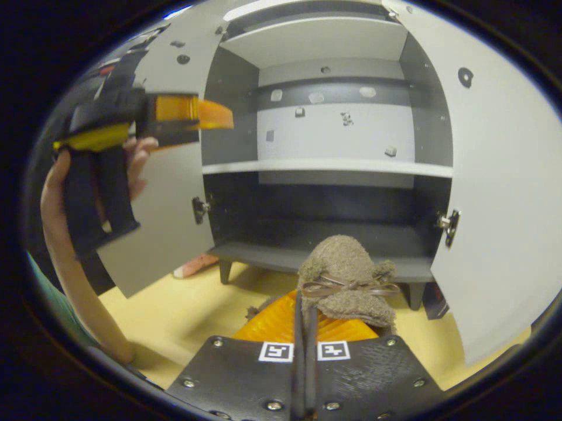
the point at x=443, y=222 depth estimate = 8.1 in
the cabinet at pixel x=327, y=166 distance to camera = 11.1 in
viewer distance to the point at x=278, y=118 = 21.2 in
